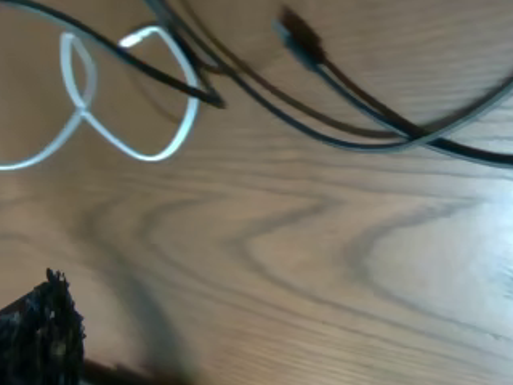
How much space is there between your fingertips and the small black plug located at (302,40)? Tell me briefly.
Something like 0.203 m.

